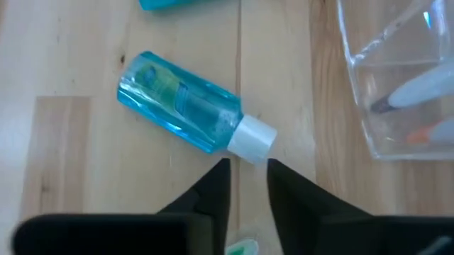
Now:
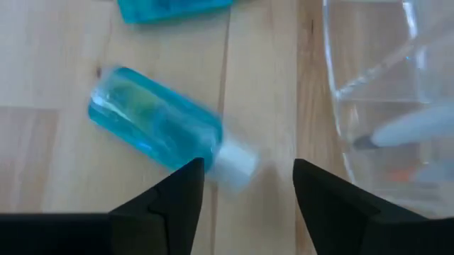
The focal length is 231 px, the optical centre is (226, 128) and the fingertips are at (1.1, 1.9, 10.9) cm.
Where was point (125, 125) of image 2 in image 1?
[152, 104]
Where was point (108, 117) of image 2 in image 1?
[136, 98]
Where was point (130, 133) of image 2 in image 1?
[157, 112]
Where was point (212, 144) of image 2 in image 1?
[231, 118]
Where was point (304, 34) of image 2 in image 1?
[316, 5]
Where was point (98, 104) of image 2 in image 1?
[126, 87]
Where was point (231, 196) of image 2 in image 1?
[253, 166]
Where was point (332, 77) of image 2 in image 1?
[346, 43]
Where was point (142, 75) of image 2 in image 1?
[163, 59]
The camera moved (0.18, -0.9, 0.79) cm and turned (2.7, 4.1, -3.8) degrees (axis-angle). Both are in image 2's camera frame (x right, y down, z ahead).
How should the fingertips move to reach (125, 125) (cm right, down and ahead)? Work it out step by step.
Same point in image 1: (152, 104)
Lens distortion: small
With the camera's turn undone = (152, 104) rotated by (-2.7, -4.1, 3.8) degrees = (135, 109)
Disparity in y = 109 - 125 = -16 px
Pixels from centre = 109 - 128 = -19 px
Depth = (focal length * move down - pixels from centre * move ahead) / disparity = (231 * (-0.9) - (-19) * 0.79) / (-16) = (-207.9 - (-15.01)) / (-16) = -192.89 / (-16) = 12.1 cm
Right of the camera = (x - centre x) * depth / focal length = (125 - 226) * 12.1 / 231 = -5.3 cm
Down from the camera = (y - centre y) * depth / focal length = (125 - 128) * 12.1 / 231 = -0.2 cm
Offset = (right, down, depth) - fingertips = (-5.3, -0.2, 12.1) - (1.1, 1.9, 10.9) = (-6.4, -2.1, 1.2) cm
Between the fingers? no
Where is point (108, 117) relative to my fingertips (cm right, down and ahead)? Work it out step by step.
Same point in image 1: (136, 98)
Lens distortion: small
With the camera's turn undone = (136, 98) rotated by (-2.7, -4.1, 3.8) degrees = (119, 102)
Disparity in y = 102 - 117 = -15 px
Pixels from centre = 102 - 128 = -26 px
Depth = (focal length * move down - pixels from centre * move ahead) / disparity = (231 * (-0.9) - (-26) * 0.79) / (-15) = (-207.9 - (-20.54)) / (-15) = -187.36 / (-15) = 12.5 cm
Right of the camera = (x - centre x) * depth / focal length = (108 - 226) * 12.5 / 231 = -6.4 cm
Down from the camera = (y - centre y) * depth / focal length = (117 - 128) * 12.5 / 231 = -0.6 cm
Offset = (right, down, depth) - fingertips = (-6.4, -0.6, 12.5) - (1.1, 1.9, 10.9) = (-7.5, -2.5, 1.6) cm
Between the fingers? no
